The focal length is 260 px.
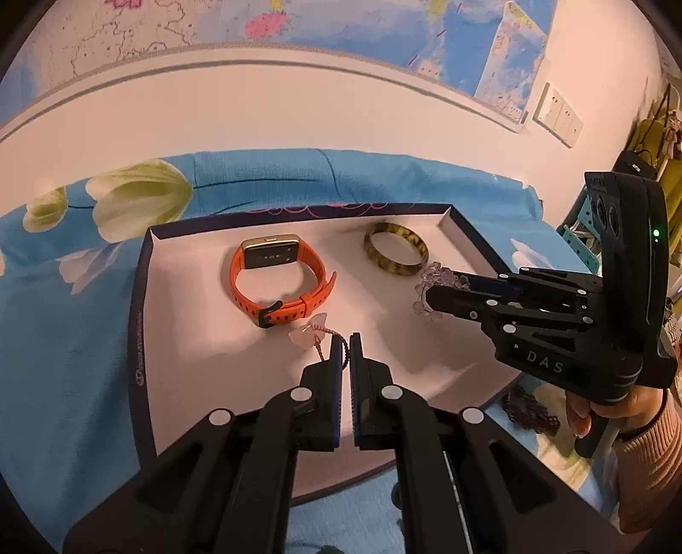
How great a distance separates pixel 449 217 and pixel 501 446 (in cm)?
26.4

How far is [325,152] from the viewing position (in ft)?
0.866

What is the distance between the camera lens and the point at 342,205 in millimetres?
219

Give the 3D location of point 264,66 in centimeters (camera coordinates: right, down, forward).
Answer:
(-7.3, -19.2, 17.7)

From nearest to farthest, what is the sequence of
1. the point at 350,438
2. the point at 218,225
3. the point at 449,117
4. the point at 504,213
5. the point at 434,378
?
the point at 350,438
the point at 434,378
the point at 218,225
the point at 449,117
the point at 504,213

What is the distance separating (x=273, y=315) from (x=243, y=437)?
92 millimetres

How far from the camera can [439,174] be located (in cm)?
33.1

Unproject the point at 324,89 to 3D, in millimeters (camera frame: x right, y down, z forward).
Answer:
(-19, -186, 216)

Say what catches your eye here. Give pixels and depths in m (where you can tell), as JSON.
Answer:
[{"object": "clear pink bead bracelet", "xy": [439, 275]}, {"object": "pale pink pendant", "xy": [309, 335], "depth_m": 0.158}, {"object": "orange watch", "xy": [277, 277], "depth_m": 0.187}, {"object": "cloth", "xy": [64, 362]}, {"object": "mottled brown bangle", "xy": [397, 254]}]

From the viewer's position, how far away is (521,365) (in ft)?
0.321

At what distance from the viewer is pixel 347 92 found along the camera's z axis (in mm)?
227

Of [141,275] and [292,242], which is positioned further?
[292,242]

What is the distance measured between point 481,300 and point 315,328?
10.5cm

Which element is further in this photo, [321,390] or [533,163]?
[533,163]

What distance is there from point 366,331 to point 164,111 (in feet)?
0.868

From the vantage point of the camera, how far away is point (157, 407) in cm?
9.8

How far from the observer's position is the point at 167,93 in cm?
15.5

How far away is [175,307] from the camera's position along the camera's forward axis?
0.150 m
